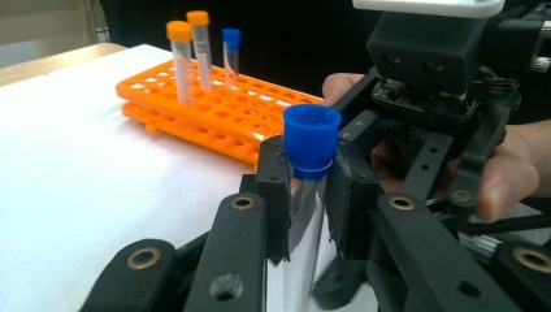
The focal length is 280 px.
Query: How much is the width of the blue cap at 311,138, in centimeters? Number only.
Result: 1.7
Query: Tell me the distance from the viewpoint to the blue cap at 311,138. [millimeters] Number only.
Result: 89
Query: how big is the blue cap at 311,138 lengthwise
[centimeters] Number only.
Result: 2.8
